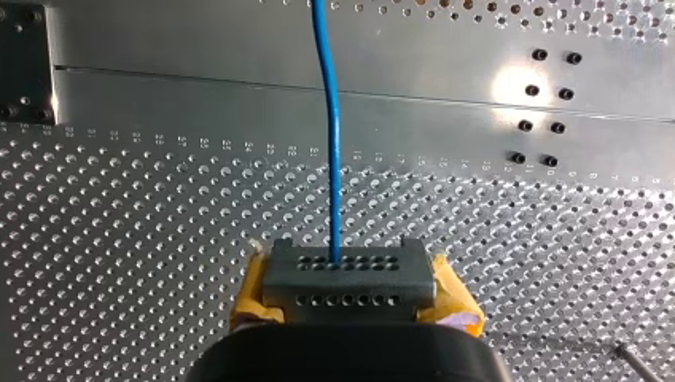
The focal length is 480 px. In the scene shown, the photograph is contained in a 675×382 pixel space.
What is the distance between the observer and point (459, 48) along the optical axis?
1.352ft

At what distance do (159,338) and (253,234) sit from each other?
0.504 ft

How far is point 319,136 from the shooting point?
17.09 inches

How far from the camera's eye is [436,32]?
16.07 inches

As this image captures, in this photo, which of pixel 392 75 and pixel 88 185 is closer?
pixel 392 75

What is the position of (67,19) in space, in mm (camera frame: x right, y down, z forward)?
(-228, -155, 403)

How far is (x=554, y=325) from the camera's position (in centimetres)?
49.6

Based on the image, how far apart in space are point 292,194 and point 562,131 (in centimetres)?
25.2

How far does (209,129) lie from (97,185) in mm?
119

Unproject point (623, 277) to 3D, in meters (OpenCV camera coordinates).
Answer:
(0.283, 0.073, 0.480)

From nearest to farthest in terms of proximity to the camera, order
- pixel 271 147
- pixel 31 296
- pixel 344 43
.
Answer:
pixel 344 43 → pixel 271 147 → pixel 31 296

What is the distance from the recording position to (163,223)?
18.05 inches

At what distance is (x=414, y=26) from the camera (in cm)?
40.6

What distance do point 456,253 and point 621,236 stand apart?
0.524 feet

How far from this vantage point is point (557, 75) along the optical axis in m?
0.42

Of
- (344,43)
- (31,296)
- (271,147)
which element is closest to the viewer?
(344,43)

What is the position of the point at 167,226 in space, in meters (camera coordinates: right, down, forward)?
(-0.164, 0.021, 0.460)

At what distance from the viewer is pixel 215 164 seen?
1.449 feet

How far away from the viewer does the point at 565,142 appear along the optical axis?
437 mm

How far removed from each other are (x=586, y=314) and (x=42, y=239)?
544mm

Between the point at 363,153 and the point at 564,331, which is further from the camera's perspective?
the point at 564,331

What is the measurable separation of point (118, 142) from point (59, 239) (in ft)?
0.39

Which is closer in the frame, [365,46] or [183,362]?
[365,46]
